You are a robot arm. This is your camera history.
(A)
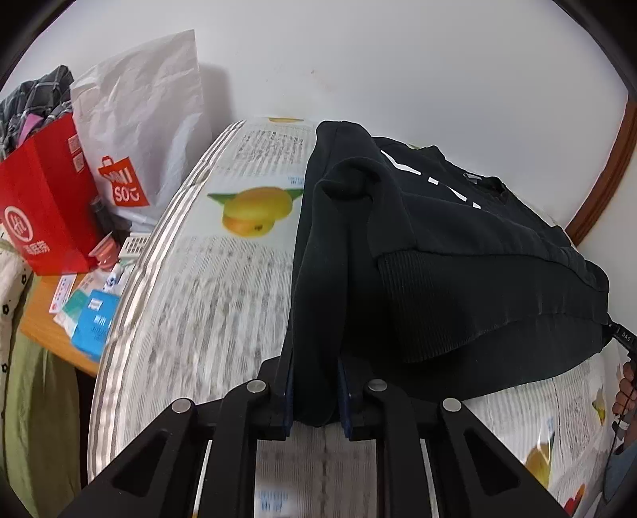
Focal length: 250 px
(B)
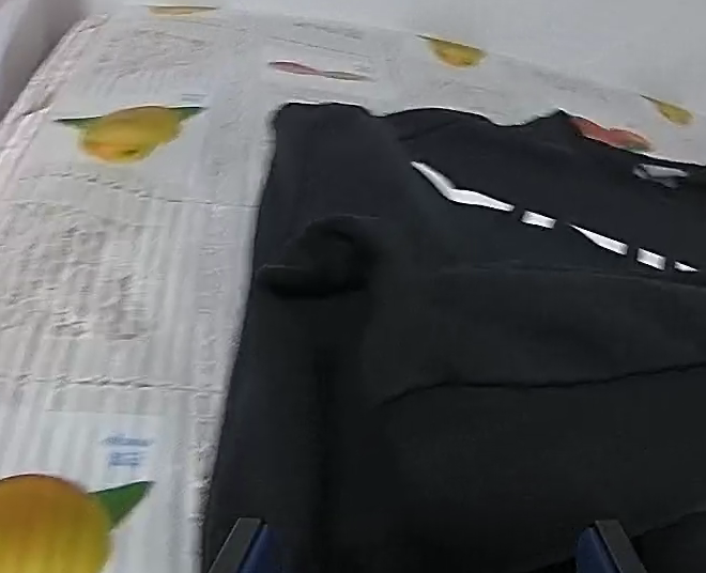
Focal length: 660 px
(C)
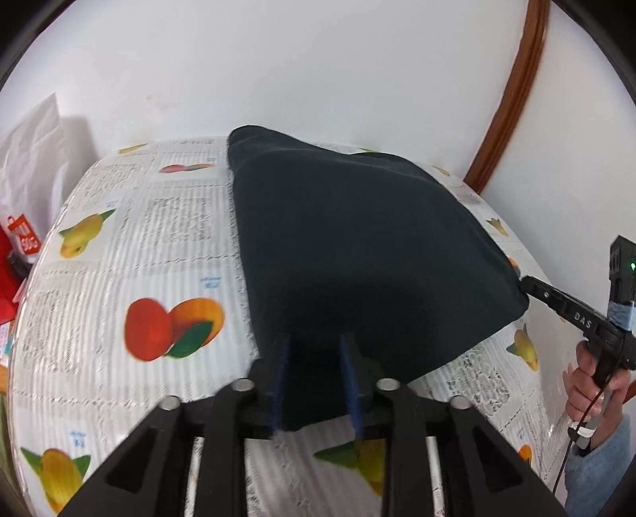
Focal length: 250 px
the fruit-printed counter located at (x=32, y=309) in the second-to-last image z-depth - 9 in
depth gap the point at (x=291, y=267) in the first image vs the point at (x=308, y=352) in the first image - 3 in
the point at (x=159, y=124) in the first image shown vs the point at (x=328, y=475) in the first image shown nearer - the point at (x=328, y=475) in the first image shown
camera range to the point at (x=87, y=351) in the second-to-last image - 9 in
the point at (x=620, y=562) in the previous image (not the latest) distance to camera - 3 in
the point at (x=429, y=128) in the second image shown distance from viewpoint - 15 in
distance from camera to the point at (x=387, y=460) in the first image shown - 2 in
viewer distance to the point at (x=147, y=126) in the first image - 9 in
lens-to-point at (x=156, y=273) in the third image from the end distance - 5 in
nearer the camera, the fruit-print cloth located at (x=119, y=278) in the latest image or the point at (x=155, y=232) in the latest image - the fruit-print cloth located at (x=119, y=278) in the latest image
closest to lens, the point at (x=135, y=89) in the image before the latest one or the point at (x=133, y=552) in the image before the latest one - the point at (x=133, y=552) in the image before the latest one
